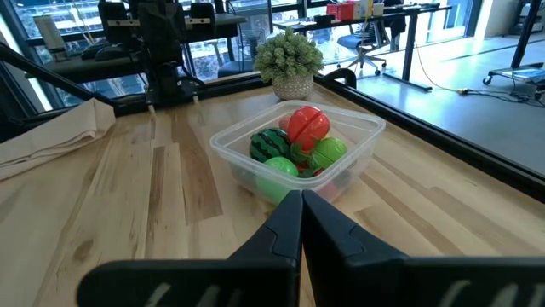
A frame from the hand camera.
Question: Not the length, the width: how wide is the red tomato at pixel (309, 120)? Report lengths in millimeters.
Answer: 53

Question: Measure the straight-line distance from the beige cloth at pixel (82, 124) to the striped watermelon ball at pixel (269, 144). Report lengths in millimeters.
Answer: 397

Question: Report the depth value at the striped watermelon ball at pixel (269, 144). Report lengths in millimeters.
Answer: 351

